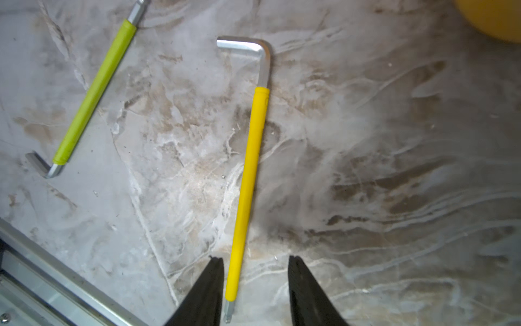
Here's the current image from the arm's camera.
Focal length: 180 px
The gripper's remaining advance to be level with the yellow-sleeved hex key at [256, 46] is 7.0 cm.
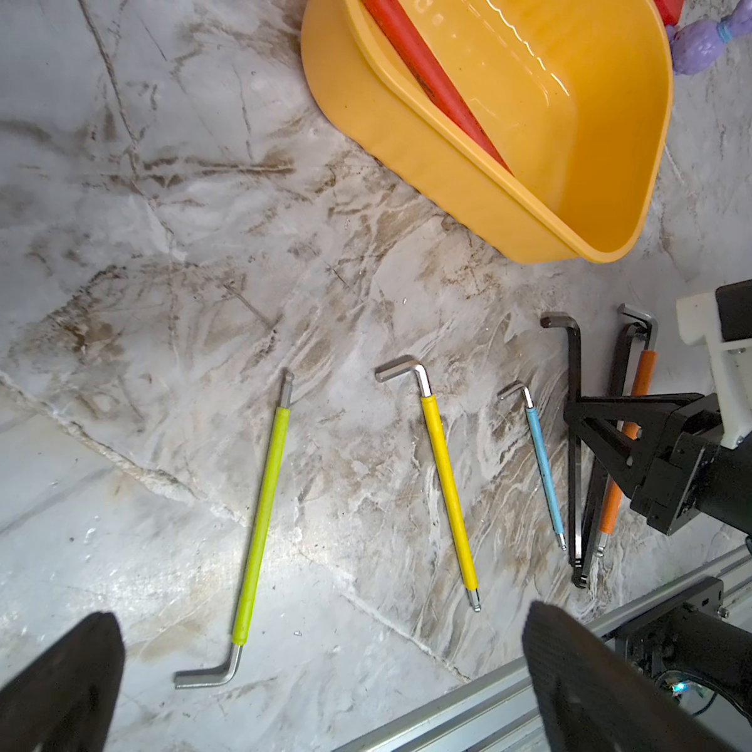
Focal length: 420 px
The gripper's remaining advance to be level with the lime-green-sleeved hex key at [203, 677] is 7.3 cm.
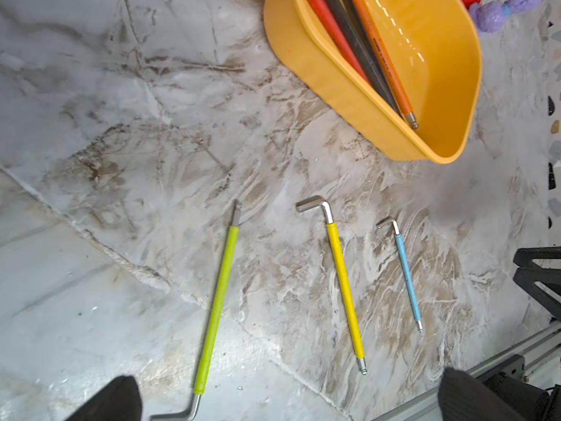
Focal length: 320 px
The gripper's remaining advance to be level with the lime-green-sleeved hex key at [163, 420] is 7.8 cm.
